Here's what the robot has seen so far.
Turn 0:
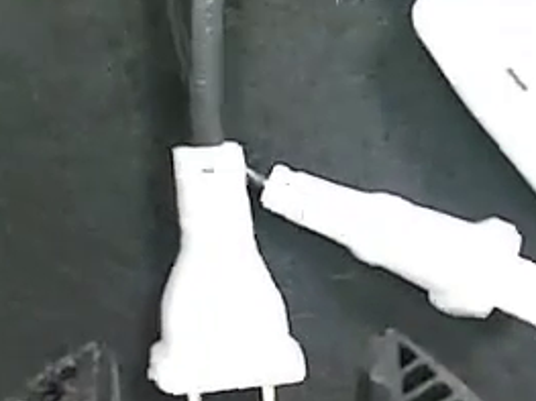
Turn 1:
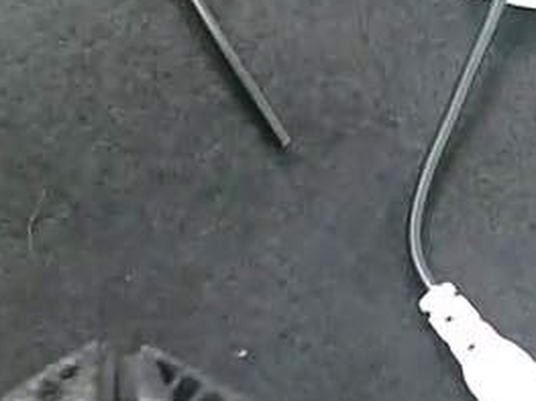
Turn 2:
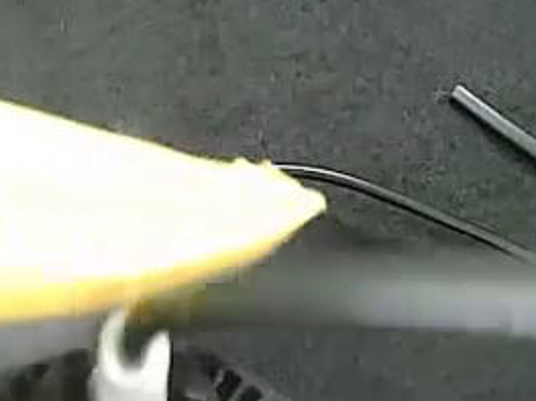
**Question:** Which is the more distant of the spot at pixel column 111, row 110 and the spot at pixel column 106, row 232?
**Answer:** spot at pixel column 111, row 110

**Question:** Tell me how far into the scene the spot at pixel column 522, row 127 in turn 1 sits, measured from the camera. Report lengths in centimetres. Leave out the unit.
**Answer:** 21.6

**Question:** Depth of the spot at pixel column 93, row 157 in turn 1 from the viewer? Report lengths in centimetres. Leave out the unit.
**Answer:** 19.7

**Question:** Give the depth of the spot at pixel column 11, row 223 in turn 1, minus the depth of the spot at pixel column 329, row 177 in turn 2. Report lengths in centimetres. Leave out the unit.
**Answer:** -4.9

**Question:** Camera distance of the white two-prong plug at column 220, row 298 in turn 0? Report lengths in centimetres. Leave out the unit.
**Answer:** 14.5

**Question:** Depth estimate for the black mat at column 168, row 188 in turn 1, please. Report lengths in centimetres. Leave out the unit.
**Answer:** 19.7

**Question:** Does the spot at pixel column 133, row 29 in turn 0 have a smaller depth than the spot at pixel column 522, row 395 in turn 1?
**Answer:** yep

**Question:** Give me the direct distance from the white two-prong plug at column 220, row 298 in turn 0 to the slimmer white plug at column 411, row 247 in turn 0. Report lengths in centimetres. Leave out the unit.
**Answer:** 3.1

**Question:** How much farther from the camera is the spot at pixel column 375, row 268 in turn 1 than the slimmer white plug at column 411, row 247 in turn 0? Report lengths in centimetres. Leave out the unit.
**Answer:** 5.3

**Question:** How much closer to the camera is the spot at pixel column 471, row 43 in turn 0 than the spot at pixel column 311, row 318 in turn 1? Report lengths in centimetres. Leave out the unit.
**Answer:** 4.9

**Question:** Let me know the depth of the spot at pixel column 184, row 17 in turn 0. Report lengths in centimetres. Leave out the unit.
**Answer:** 15.3

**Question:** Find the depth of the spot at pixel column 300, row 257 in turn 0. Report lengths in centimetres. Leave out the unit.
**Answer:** 16.1

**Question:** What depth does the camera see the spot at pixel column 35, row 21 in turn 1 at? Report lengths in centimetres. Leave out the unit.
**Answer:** 20.3

